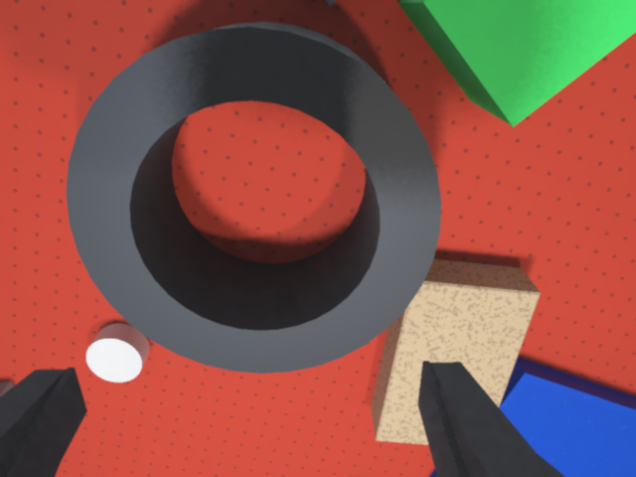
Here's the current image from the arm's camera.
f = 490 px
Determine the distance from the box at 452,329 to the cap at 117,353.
14 centimetres

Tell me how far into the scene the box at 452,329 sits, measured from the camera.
20 centimetres

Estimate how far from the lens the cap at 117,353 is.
21 centimetres

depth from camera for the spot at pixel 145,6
17 centimetres

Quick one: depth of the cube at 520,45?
13 centimetres

